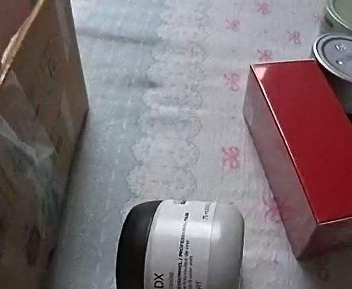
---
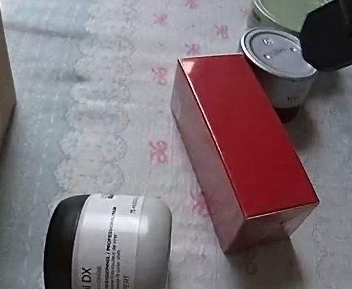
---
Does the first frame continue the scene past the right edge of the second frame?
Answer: no
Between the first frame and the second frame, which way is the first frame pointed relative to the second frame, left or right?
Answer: left
